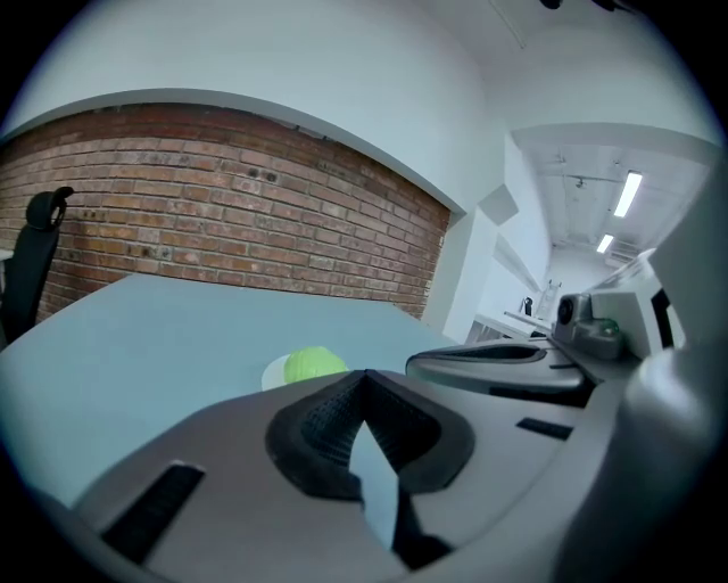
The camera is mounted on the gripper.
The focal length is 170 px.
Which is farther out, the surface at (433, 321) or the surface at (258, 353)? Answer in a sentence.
Of the surface at (433, 321) and the surface at (258, 353), the camera is farther from the surface at (433, 321).
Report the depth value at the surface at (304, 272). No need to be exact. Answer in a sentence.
In this image, the depth of the surface at (304, 272) is roughly 701mm.
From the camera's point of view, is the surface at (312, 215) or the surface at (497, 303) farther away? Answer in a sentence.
In this photo, of the surface at (497, 303) and the surface at (312, 215), the more distant one is the surface at (497, 303).
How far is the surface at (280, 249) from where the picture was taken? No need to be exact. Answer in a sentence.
The scene depth at the surface at (280, 249) is 631mm.
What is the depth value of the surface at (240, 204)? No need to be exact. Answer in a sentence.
The camera sees the surface at (240, 204) at a depth of 511mm.
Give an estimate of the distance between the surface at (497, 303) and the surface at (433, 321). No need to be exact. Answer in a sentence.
The real-world distance between the surface at (497, 303) and the surface at (433, 321) is approximately 1674mm.
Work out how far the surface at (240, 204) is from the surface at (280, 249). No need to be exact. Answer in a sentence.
The surface at (240, 204) and the surface at (280, 249) sit about 230mm from each other.
